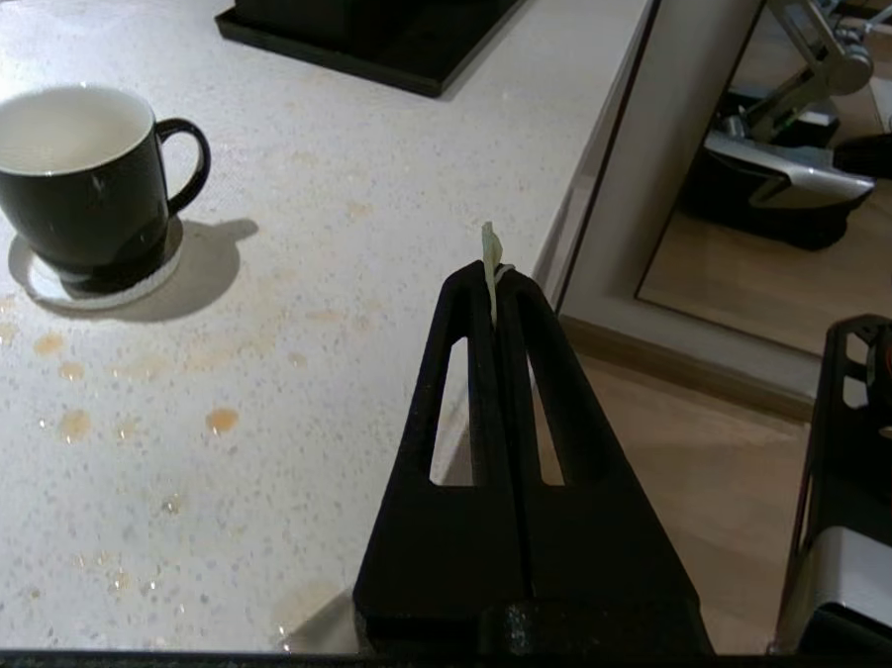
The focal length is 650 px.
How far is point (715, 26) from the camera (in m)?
0.952
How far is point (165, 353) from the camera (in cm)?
36.7
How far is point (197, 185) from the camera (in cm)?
41.2
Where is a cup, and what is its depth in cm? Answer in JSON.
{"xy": [67, 188], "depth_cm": 32.2}
